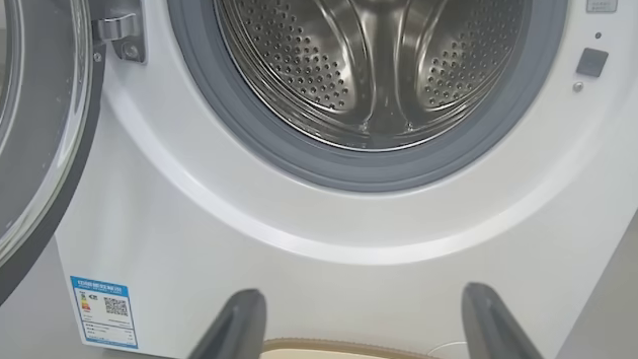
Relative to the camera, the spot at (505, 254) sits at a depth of 481 millimeters.
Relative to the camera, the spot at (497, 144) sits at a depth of 450 millimeters.
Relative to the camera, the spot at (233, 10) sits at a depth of 445 millimeters.
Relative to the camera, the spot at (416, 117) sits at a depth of 476 millimeters.
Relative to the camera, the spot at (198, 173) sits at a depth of 498 millimeters.
